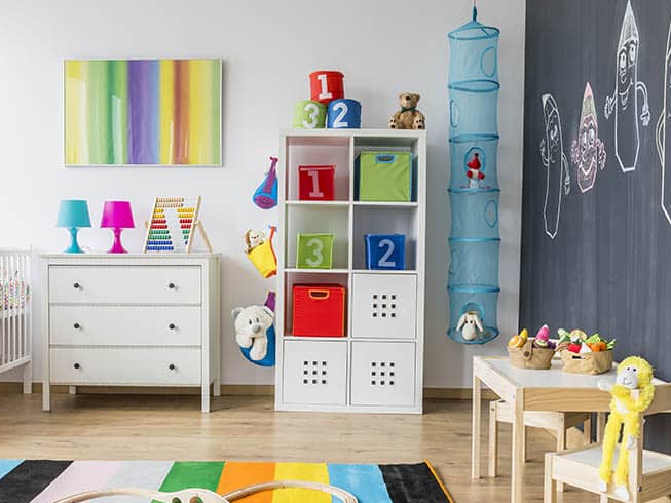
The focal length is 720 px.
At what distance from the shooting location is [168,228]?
3632mm

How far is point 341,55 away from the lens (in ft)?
12.4

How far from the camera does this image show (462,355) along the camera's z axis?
3831 mm

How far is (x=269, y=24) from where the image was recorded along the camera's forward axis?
378 cm

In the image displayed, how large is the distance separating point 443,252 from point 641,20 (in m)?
1.66

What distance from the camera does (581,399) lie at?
192 cm

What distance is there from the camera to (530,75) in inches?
145

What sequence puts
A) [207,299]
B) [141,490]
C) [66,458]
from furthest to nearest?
1. [207,299]
2. [66,458]
3. [141,490]

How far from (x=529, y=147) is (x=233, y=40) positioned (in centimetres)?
163

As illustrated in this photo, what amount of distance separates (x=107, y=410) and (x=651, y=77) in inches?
107

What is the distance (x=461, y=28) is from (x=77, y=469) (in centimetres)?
264

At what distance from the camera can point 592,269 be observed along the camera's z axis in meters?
2.76

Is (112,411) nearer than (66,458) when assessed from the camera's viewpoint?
No

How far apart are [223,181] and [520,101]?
5.28 ft

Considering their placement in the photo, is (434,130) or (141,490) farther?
(434,130)

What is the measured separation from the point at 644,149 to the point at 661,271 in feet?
1.36

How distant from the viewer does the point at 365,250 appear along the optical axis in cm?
362

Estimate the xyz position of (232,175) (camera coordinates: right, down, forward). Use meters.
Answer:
(-0.54, -0.40, 3.78)

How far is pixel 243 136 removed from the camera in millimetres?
3771

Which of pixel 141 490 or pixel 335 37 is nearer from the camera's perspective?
pixel 141 490

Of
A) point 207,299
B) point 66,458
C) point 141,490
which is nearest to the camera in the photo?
point 141,490

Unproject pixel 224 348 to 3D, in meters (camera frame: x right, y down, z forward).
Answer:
(-0.59, 0.52, 3.81)

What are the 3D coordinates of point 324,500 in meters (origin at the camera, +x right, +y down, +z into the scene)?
(-0.04, 0.76, 2.19)
